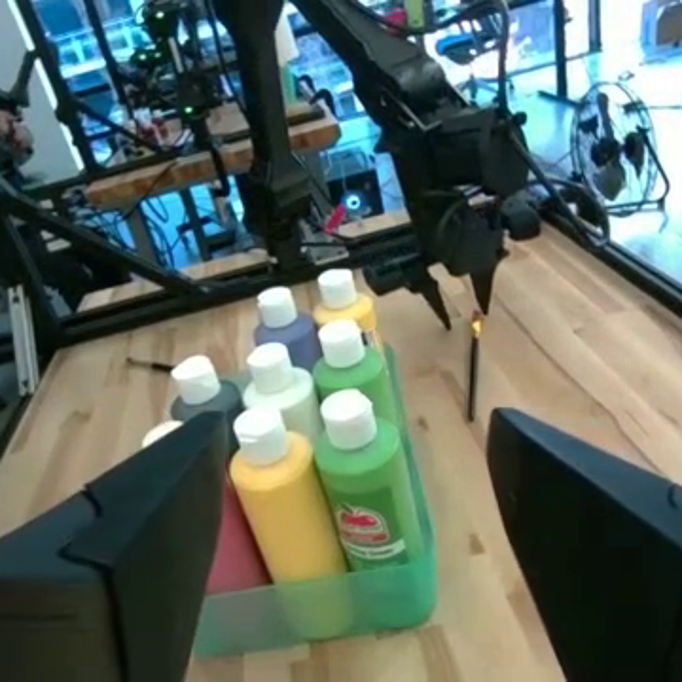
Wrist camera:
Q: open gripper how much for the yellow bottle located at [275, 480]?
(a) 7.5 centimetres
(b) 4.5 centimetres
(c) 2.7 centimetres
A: b
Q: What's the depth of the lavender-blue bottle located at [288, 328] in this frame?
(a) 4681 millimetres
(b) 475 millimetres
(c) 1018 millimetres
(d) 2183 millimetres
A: b
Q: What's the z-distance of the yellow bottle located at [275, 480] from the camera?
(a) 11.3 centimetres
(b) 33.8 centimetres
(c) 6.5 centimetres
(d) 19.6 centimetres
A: b
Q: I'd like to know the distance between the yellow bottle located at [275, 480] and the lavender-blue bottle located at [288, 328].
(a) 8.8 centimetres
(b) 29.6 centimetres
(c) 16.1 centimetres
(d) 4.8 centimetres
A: c
